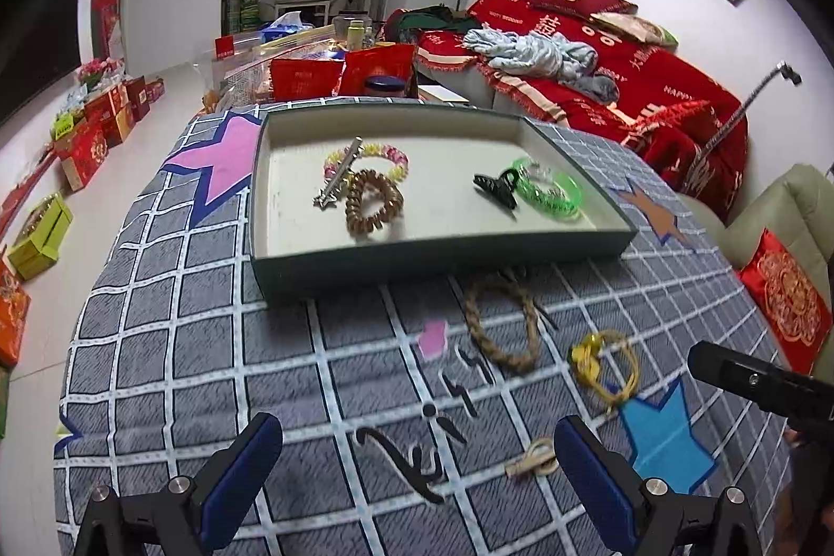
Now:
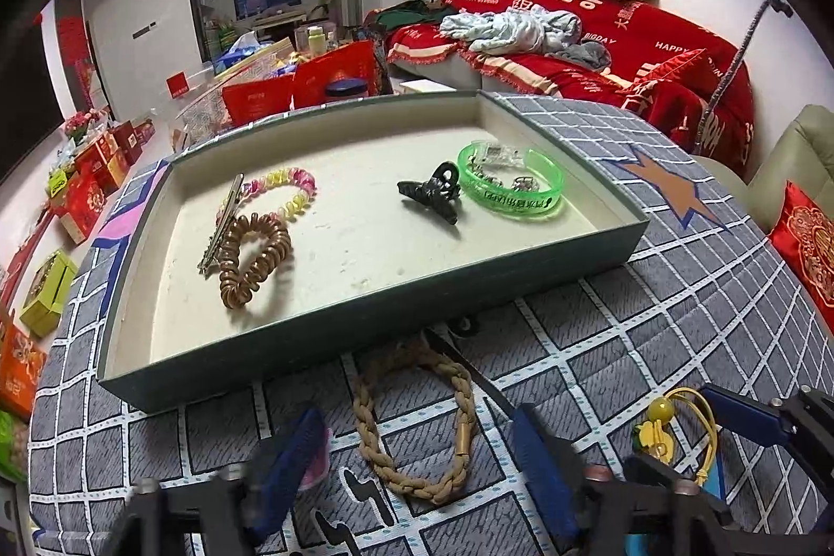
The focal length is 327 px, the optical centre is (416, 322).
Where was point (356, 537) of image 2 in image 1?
[469, 392]
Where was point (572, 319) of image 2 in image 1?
[585, 282]
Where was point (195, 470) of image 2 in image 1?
[328, 346]
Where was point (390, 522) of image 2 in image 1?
[491, 382]
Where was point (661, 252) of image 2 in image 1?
[643, 257]
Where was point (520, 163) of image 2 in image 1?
[549, 178]
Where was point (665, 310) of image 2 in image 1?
[644, 292]
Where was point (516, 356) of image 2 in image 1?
[554, 296]
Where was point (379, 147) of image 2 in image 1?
[446, 144]
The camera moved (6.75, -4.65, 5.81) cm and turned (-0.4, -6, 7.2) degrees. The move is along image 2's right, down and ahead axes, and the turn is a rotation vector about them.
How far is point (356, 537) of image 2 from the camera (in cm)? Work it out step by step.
In image 1: (469, 392)
Lens distortion: too large to triangulate
Depth by eye: about 9.6 cm
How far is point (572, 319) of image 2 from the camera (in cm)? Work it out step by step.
In image 1: (585, 282)
Lens distortion: too large to triangulate
Depth by eye: about 14.8 cm
